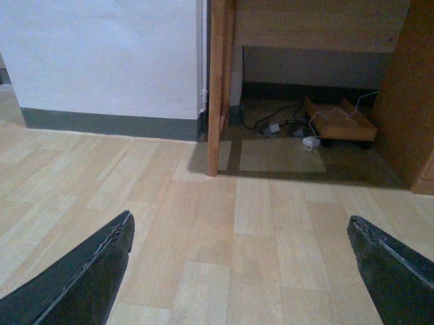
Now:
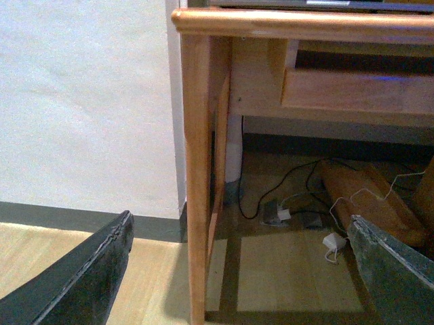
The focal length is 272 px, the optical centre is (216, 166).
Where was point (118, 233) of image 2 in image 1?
on the gripper
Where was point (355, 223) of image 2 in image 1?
on the gripper
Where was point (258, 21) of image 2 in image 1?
moved
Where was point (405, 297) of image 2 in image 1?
on the gripper
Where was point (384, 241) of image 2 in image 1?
on the gripper
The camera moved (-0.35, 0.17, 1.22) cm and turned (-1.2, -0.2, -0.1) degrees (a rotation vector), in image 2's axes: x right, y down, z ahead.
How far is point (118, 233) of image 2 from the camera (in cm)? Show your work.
Match in image 1: it moves with the camera, so can't triangulate
Estimated depth ≈ 8.6 cm
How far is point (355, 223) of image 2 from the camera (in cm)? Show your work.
Match in image 1: it moves with the camera, so can't triangulate
Estimated depth ≈ 9.7 cm
